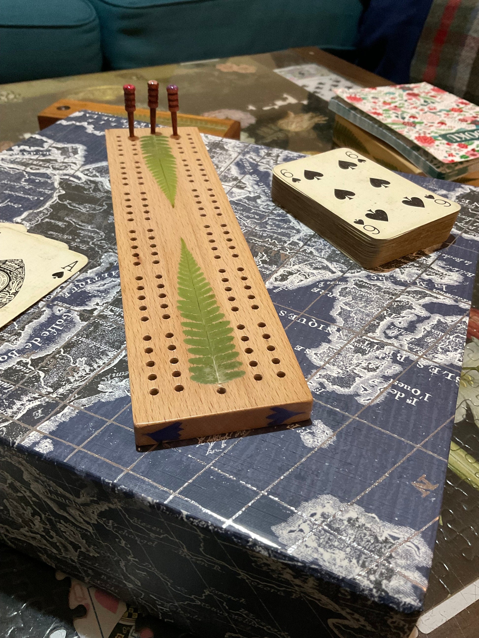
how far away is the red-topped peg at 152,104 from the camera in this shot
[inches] 19.8 in
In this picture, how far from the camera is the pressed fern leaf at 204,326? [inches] 15.1 in
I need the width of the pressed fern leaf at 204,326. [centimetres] 2.2 cm
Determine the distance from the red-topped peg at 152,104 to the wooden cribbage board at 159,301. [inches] 6.7 in
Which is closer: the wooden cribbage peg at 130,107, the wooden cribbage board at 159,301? the wooden cribbage board
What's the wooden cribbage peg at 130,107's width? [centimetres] 0.7 cm
